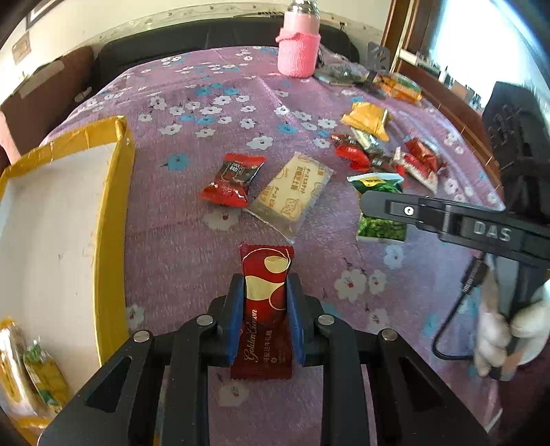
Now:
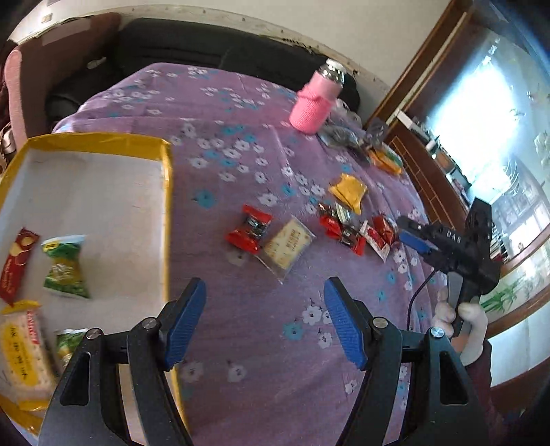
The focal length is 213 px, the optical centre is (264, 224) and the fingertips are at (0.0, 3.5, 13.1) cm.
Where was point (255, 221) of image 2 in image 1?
[240, 166]
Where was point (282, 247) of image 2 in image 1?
[284, 191]
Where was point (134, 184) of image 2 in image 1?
[98, 173]
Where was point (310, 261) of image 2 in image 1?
[334, 206]
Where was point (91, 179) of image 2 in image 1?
[60, 184]
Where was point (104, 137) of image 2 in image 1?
[65, 138]
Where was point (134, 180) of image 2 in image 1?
[99, 169]
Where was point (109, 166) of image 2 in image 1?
[76, 166]
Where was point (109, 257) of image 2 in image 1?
[70, 256]
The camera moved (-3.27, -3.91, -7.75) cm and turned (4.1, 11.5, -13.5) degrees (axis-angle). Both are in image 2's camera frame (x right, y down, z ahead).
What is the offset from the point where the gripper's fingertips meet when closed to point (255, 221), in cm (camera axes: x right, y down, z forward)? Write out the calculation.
Same point in image 1: (240, 166)
Lens distortion: small
Without the rotation = (240, 166) rotated by (-4.1, -11.5, 13.5) degrees = (209, 171)
Disparity in y = 171 − 221 = -50 px
Pixels from centre = 171 − 224 = -53 px
Depth = (focal length × move down − pixels from centre × move ahead) ÷ disparity = (213 × (-3.91) − (-53) × (-7.75)) ÷ (-50) = (-832.83 − 410.75) ÷ (-50) = -1243.58 ÷ (-50) = 24.9 cm
Right of the camera = (x − centre x) × depth ÷ focal length = (255 − 264) × 24.9 ÷ 213 = -1.1 cm
Down from the camera = (y − centre y) × depth ÷ focal length = (221 − 224) × 24.9 ÷ 213 = -0.4 cm
Offset = (right, down, depth) − fingertips = (-1.1, -0.4, 24.9) − (0.0, 3.5, 13.1) = (-1.1, -3.9, 11.8) cm
If I closed now, would that point be between the fingertips? no
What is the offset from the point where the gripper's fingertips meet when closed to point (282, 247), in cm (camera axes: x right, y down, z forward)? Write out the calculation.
Same point in image 1: (284, 191)
Lens distortion: small
Without the rotation = (284, 191) rotated by (-4.1, -11.5, 13.5) degrees = (247, 207)
Disparity in y = 207 − 247 = -40 px
Pixels from centre = 207 − 224 = -17 px
Depth = (focal length × move down − pixels from centre × move ahead) ÷ disparity = (213 × (-3.91) − (-17) × (-7.75)) ÷ (-40) = (-832.83 − 131.75) ÷ (-40) = -964.58 ÷ (-40) = 24.1 cm
Right of the camera = (x − centre x) × depth ÷ focal length = (282 − 264) × 24.1 ÷ 213 = 2.0 cm
Down from the camera = (y − centre y) × depth ÷ focal length = (247 − 224) × 24.1 ÷ 213 = 2.6 cm
Offset = (right, down, depth) − fingertips = (2.0, 2.6, 24.1) − (0.0, 3.5, 13.1) = (2.0, -0.9, 11.0) cm
If I closed now, would that point be between the fingertips? no
